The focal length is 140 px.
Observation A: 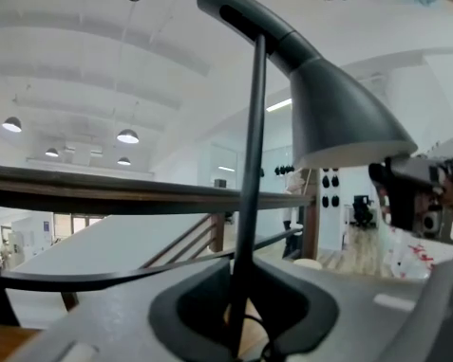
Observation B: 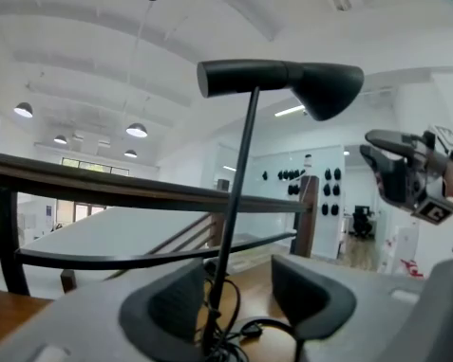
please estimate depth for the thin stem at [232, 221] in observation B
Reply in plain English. Seen from the camera, the thin stem at [232, 221] in observation B lies at a depth of 0.14m.
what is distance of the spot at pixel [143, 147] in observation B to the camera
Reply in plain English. The distance between the lens and the spot at pixel [143, 147] in observation B is 5.66m.
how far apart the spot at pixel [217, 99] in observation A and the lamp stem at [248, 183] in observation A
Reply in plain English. The spot at pixel [217, 99] in observation A and the lamp stem at [248, 183] in observation A are 2.77m apart.
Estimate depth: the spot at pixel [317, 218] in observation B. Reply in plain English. The z-distance from the camera to the spot at pixel [317, 218] in observation B is 2.97m.
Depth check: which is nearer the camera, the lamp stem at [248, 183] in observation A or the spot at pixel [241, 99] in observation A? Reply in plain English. Checking the lamp stem at [248, 183] in observation A against the spot at pixel [241, 99] in observation A, the one with less depth is the lamp stem at [248, 183] in observation A.
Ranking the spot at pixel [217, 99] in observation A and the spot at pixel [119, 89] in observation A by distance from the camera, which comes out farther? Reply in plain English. Comparing the spot at pixel [119, 89] in observation A and the spot at pixel [217, 99] in observation A, the more distant object is the spot at pixel [119, 89] in observation A.
